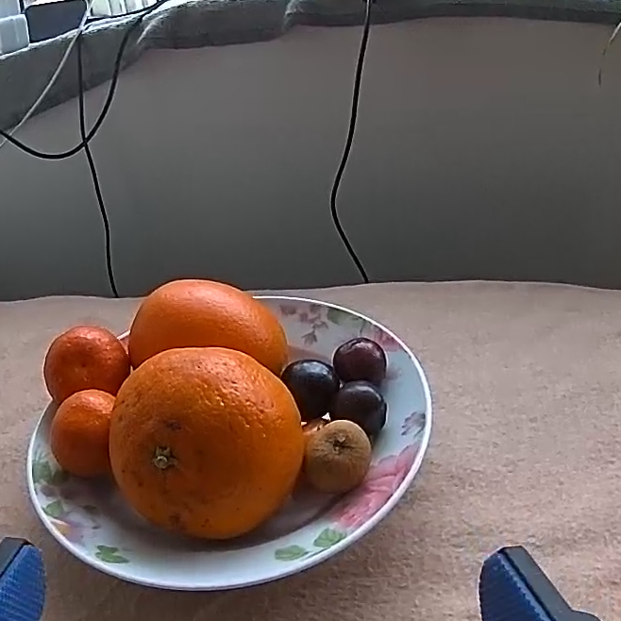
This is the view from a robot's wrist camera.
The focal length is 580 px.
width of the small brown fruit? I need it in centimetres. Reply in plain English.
My estimate is 2.6 cm.

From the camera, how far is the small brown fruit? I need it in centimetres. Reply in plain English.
21.1 cm.

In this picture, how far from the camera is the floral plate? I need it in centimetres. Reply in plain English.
20.8 cm from the camera.

